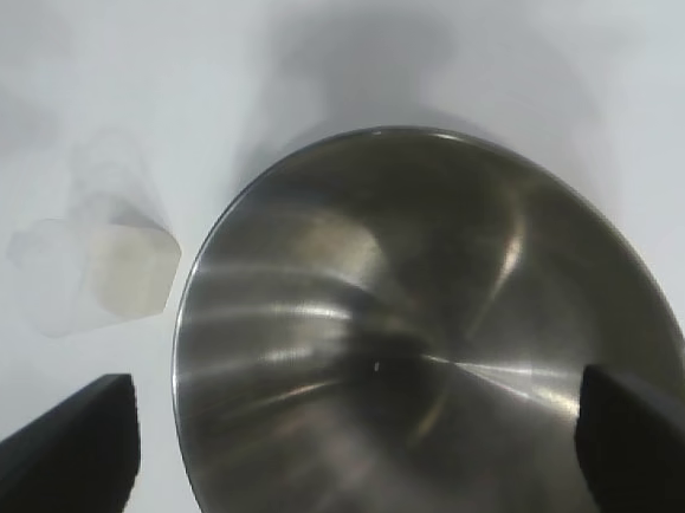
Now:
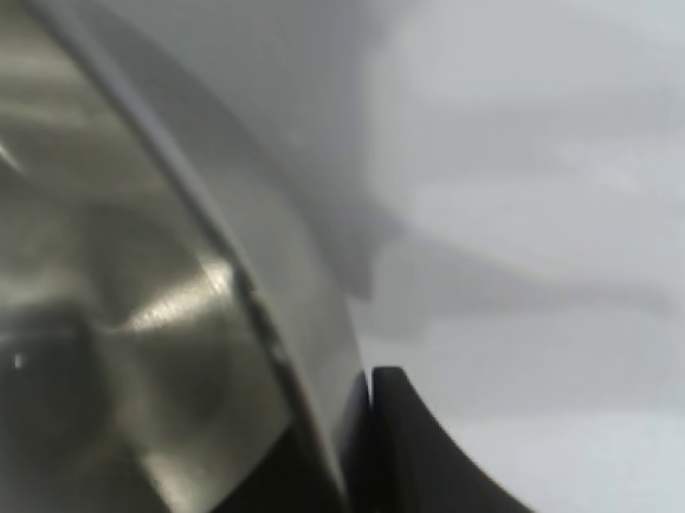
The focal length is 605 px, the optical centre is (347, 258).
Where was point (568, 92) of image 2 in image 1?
out of view
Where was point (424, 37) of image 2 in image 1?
[657, 238]
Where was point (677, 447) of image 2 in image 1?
out of view
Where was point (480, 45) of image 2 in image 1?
out of view
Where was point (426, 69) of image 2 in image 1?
[655, 255]
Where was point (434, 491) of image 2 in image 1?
on the gripper
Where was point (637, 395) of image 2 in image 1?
out of view
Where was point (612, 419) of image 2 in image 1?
out of view
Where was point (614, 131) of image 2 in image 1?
out of view
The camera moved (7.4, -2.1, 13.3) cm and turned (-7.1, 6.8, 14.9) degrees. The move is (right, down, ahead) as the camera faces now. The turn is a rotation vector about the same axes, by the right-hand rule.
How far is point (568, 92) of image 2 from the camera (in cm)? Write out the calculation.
Match in image 1: out of view, so can't triangulate
Depth ≈ 13.4 cm
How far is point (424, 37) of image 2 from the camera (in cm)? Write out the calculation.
Match in image 1: (657, 238)
Lens distortion: small
With the camera's turn undone = (657, 238) rotated by (7.1, -6.8, -14.9) degrees = (552, 98)
Parallax in x = 552 - 424 = 128 px
Pixels from centre = 552 - 347 = 205 px
Depth = (focal length × move right - pixels from centre × move ahead) / parallax = (605 × 7.4 - 205 × 13.3) / 128 = (4477 - 2726.5) / 128 = 1750.5 / 128 = 13.7 cm
